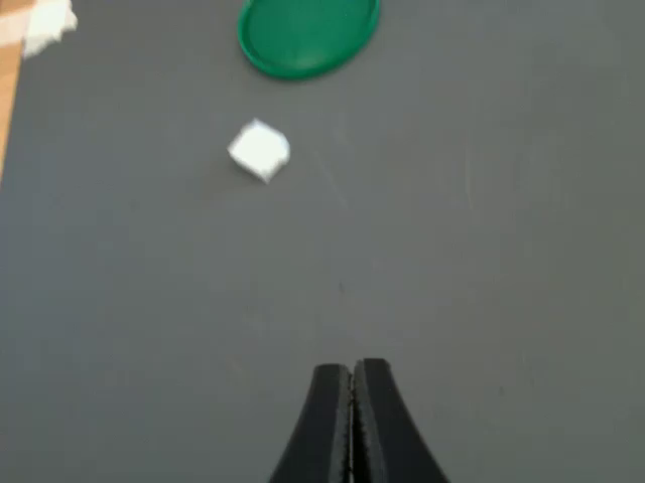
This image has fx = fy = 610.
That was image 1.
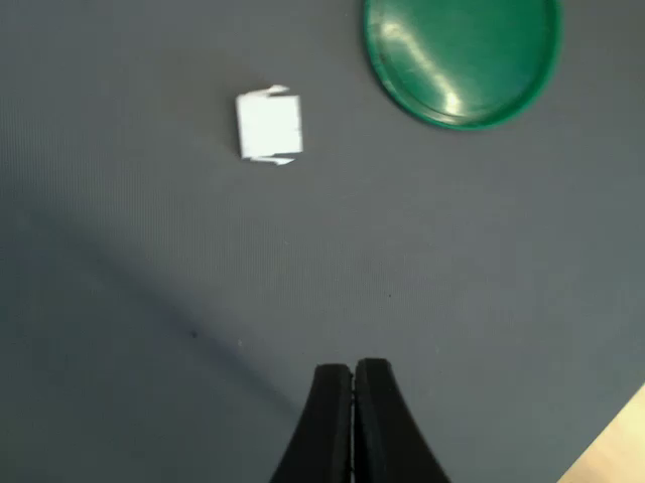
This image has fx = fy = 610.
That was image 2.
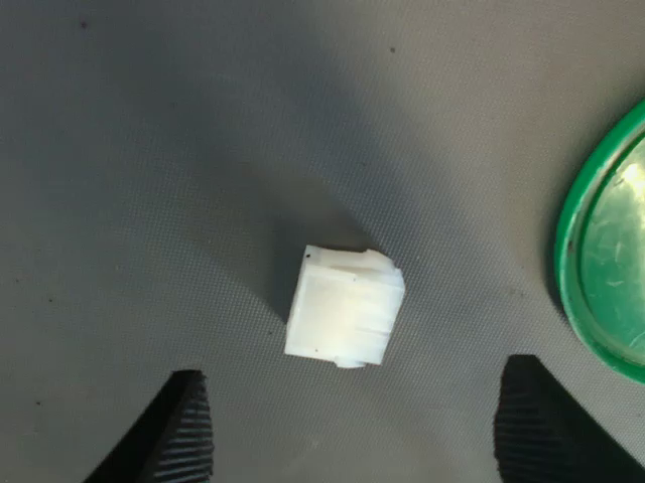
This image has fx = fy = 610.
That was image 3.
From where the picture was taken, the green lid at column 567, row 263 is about 5.8 inches away.
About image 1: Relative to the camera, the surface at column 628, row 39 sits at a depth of 12.2 inches.
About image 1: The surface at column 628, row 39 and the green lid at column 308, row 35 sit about 6.8 inches from each other.
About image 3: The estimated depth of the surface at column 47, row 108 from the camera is 5.2 inches.
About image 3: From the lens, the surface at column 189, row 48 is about 5.0 inches away.
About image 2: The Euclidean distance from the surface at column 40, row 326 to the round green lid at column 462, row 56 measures 8.2 inches.
